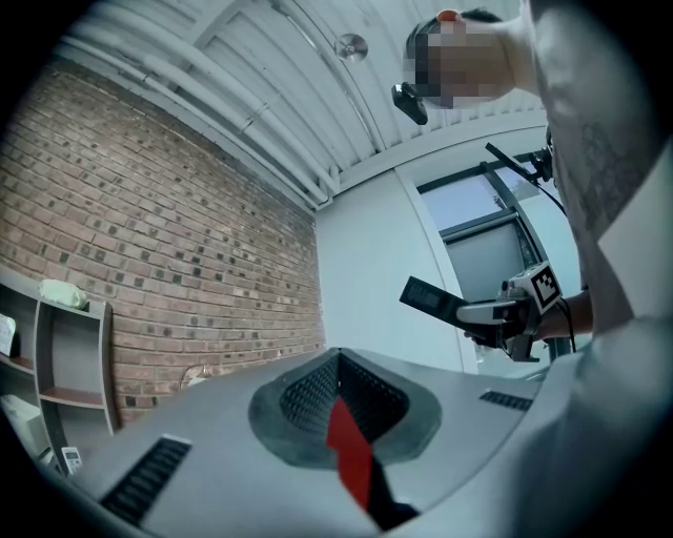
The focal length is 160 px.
1. closest to cam between the spot at pixel (209, 174) and the spot at pixel (375, 381)? Tell me briefly.
The spot at pixel (375, 381).
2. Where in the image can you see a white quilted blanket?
There isn't a white quilted blanket in this view.
3. Let me know the depth of the spot at pixel (338, 207). Answer in centimeters. Answer in a sentence.
It's about 176 cm away.
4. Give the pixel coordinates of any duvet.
I'd need a view that shows the duvet, and this one doesn't.
